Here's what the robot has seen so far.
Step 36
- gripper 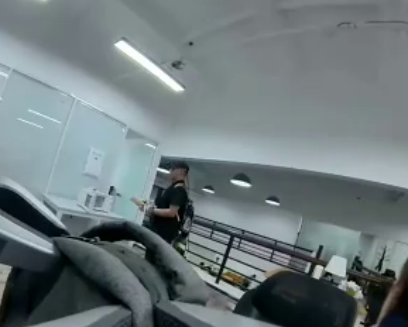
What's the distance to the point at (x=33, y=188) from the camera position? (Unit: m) 2.58m
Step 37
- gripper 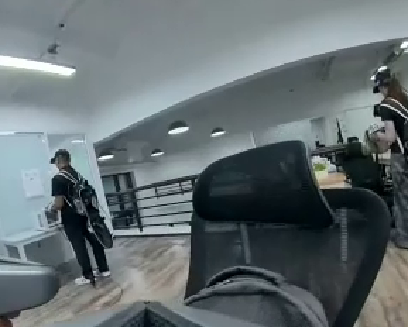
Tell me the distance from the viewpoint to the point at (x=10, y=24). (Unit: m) 2.05m
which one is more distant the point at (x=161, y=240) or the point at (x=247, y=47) The point at (x=161, y=240)
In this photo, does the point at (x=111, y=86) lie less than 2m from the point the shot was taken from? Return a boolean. False
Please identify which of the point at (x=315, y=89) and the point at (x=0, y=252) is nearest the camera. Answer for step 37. The point at (x=0, y=252)
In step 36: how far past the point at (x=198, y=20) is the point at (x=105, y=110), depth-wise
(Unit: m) 0.60m
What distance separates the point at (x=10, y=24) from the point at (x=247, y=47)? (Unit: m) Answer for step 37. 3.36m
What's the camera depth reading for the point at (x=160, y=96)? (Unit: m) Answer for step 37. 3.54m
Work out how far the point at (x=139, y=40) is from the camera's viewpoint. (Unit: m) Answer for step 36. 3.37m
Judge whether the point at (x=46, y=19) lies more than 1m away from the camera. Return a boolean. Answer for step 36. True
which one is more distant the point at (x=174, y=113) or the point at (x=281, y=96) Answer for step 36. The point at (x=174, y=113)
